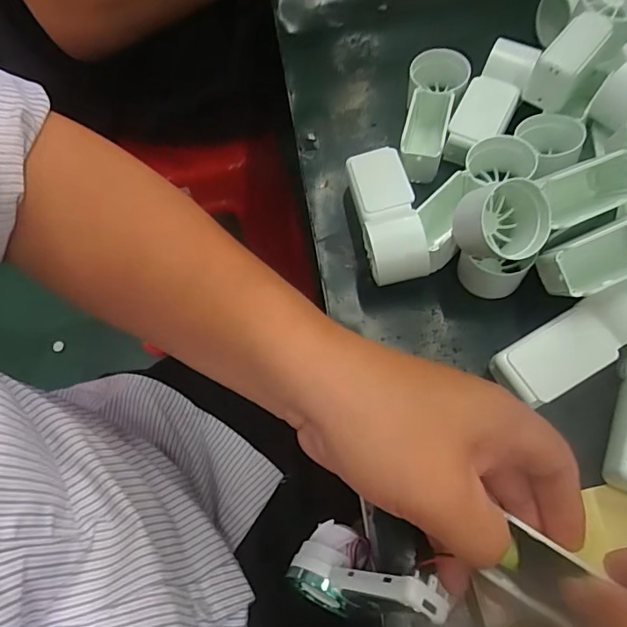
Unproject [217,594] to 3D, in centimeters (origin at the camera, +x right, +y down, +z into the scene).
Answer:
(-5.5, 16.0, 28.1)

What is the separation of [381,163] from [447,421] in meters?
0.191

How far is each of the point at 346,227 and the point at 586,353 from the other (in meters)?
0.158

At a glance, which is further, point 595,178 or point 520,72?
point 520,72

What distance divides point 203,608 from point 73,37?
408 millimetres

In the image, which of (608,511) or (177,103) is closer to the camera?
(608,511)

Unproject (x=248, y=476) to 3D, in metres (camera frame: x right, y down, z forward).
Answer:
(-0.052, 0.129, 0.390)

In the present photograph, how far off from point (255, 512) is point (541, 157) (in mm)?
316

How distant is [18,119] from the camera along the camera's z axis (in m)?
0.229

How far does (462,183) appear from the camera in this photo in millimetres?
297

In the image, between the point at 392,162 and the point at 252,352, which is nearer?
the point at 252,352

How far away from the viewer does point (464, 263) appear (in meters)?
0.295

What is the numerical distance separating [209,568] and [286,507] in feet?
0.321

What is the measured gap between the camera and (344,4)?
403mm

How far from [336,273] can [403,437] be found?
6.12 inches

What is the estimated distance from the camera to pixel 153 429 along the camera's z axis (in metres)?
0.395

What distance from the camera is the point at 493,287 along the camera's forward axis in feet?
0.954

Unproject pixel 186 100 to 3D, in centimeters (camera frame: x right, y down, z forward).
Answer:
(-15.9, -26.7, 61.6)

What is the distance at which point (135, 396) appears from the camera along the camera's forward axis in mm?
408

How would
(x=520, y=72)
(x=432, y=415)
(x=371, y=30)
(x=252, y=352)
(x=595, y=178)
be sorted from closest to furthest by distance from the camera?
1. (x=432, y=415)
2. (x=252, y=352)
3. (x=595, y=178)
4. (x=520, y=72)
5. (x=371, y=30)

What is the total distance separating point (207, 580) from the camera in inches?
11.15

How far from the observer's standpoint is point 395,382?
0.184 m

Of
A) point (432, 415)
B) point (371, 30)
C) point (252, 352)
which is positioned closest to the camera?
point (432, 415)
